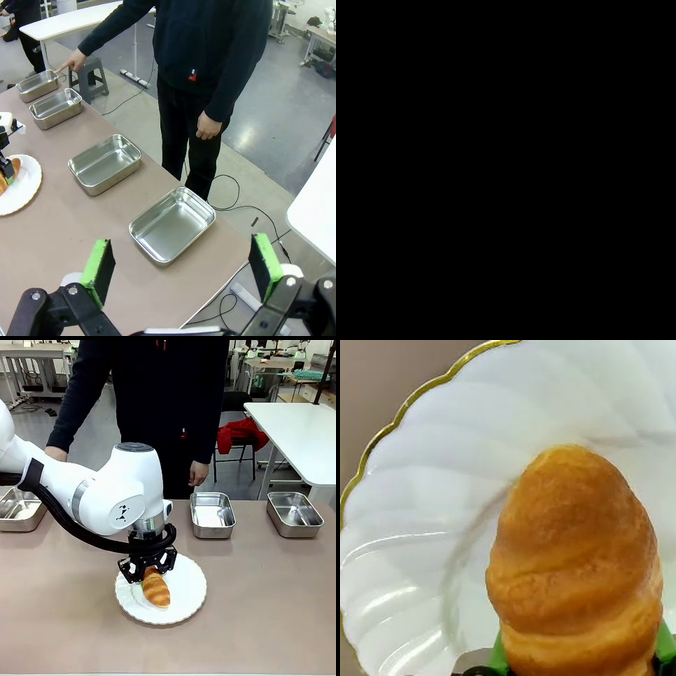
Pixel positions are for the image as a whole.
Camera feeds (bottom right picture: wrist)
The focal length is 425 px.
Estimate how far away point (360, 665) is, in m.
0.167
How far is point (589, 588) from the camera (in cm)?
9.5
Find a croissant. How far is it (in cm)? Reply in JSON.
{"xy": [577, 587], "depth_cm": 9.5}
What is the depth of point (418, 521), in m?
0.120
